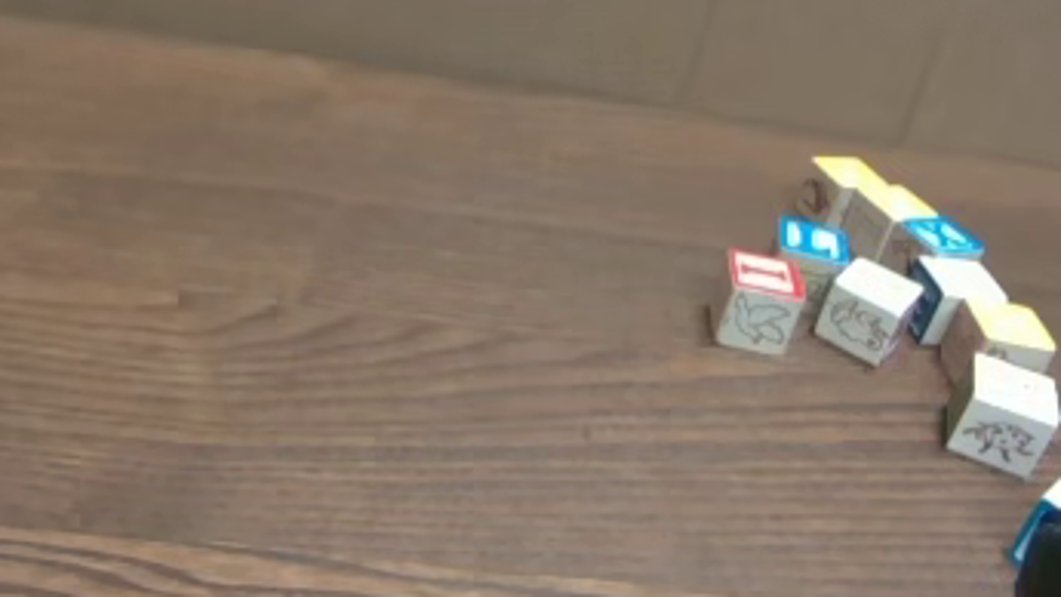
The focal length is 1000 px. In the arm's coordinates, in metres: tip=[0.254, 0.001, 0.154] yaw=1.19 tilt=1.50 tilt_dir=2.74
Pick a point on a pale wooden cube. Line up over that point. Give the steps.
Pale wooden cube: at (1004, 413)
Spot straight below the gripper: below the image
Offset right in the image: about 0.221 m
Offset up in the image: about 0.215 m
Image right, in the arm's axes = (cos(yaw), sin(yaw)) = (cos(1.19), sin(1.19)) = (0.372, 0.928)
Image up, in the arm's axes = (-sin(yaw), cos(yaw)) = (-0.928, 0.372)
Move = offset right * image right + offset up * image up = 0.221 * (0.372, 0.928) + 0.215 * (-0.928, 0.372) = (-0.117, 0.285) m
New position = tip + move = (0.254, 0.001) + (-0.117, 0.285) = (0.137, 0.286) m
Length of the move = sqrt((-0.117)^2 + 0.285^2) = 0.308 m
Lined up already (within 0.02 m)? 0.308 >= 0.02, so no
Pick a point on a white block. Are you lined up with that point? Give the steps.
White block: at (997, 327)
Spot straight below the gripper: below the image
Offset right in the image: about 0.240 m
Offset up in the image: about 0.264 m
Image right, in the arm's axes = (cos(yaw), sin(yaw)) = (cos(1.19), sin(1.19)) = (0.372, 0.928)
Image up, in the arm's axes = (-sin(yaw), cos(yaw)) = (-0.928, 0.372)
Move = offset right * image right + offset up * image up = 0.240 * (0.372, 0.928) + 0.264 * (-0.928, 0.372) = (-0.156, 0.321) m
New position = tip + move = (0.254, 0.001) + (-0.156, 0.321) = (0.098, 0.322) m
Length of the move = sqrt((-0.156)^2 + 0.321^2) = 0.357 m
Lined up (within 0.02 m)? 0.357 >= 0.02, so no
